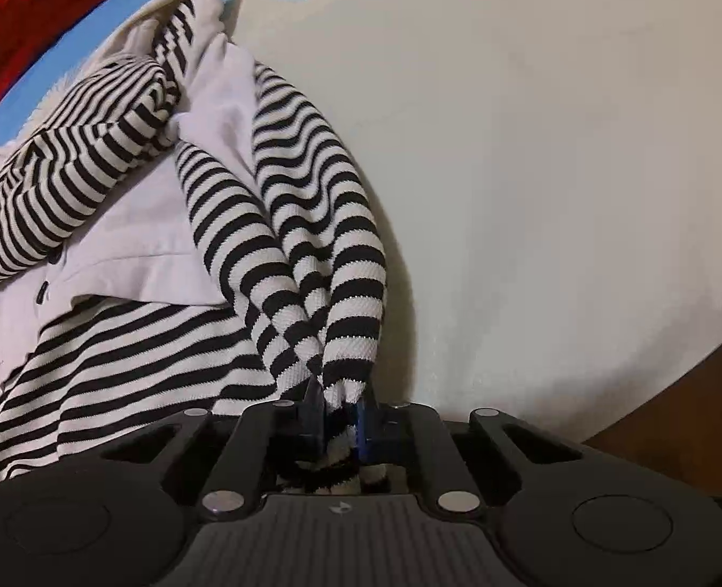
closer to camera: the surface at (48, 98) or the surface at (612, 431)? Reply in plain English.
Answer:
The surface at (612, 431) is closest.
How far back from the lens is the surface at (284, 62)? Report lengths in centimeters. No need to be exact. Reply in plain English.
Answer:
Close to 28cm.
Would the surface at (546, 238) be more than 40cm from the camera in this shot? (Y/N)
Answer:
N
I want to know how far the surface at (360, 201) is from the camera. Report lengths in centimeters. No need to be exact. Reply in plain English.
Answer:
The surface at (360, 201) sits about 16cm away.
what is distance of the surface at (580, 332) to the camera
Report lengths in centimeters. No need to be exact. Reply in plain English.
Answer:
16cm.
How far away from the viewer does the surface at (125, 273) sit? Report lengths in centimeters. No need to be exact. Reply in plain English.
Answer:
That's 22cm.
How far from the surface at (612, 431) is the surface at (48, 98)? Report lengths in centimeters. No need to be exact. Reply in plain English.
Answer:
That's roughly 77cm.
